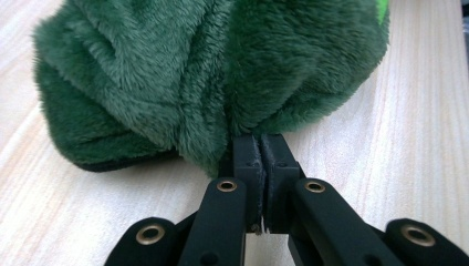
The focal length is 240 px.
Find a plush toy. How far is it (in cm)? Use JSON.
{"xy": [194, 71], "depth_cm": 8.0}
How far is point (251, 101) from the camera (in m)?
0.09
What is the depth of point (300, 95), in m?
0.09
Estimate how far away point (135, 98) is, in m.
0.09
